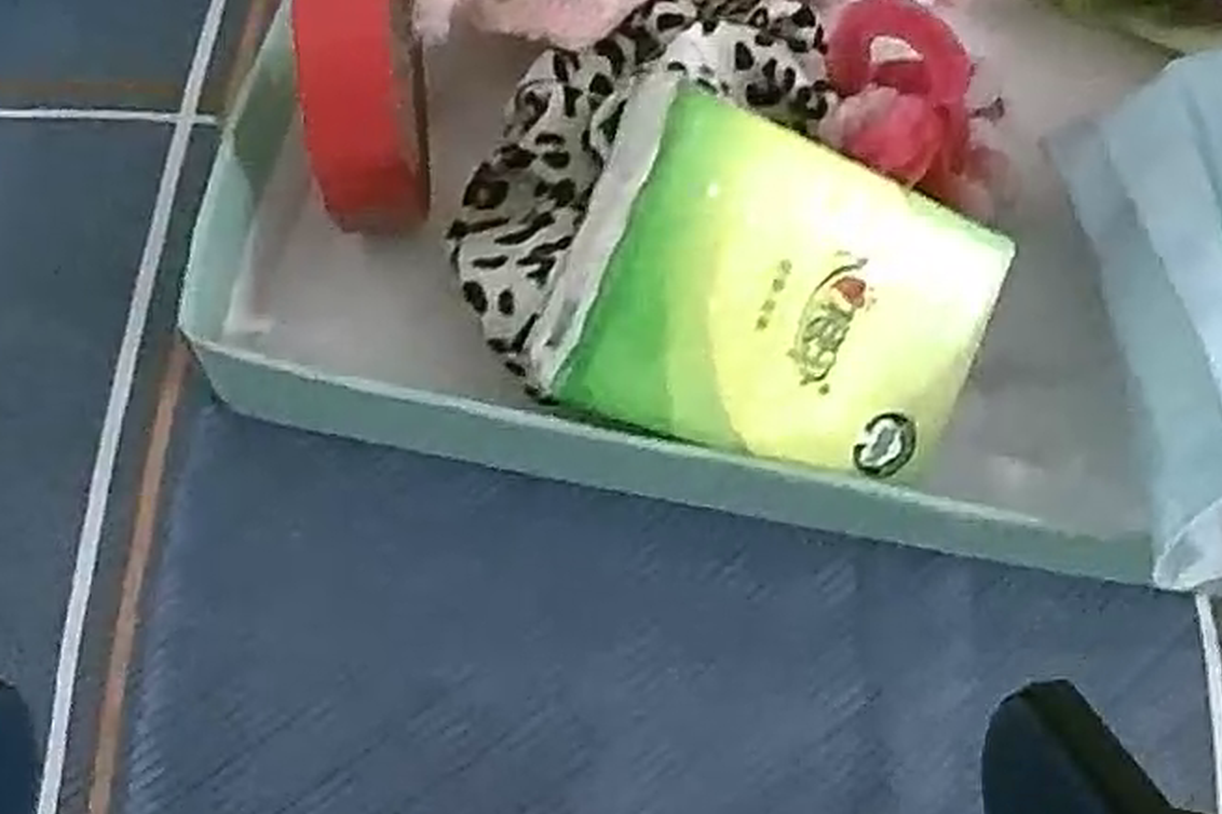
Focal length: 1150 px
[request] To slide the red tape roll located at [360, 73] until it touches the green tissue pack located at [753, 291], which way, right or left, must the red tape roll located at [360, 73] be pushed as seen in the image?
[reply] Right
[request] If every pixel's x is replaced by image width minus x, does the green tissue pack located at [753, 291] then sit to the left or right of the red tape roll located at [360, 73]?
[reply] Left
